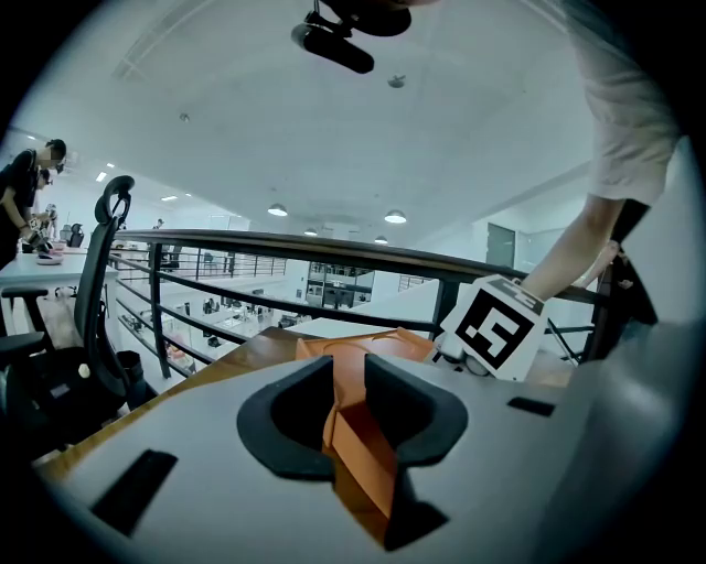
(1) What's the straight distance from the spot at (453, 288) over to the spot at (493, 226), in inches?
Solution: 142.1 in
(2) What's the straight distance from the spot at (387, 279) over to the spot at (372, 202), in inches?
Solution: 116.2 in
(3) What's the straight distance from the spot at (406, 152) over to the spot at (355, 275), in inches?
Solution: 177.2 in
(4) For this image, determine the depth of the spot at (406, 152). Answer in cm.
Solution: 248.6 cm
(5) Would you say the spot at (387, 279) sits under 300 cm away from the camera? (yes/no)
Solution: no
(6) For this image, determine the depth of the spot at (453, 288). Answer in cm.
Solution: 48.6 cm
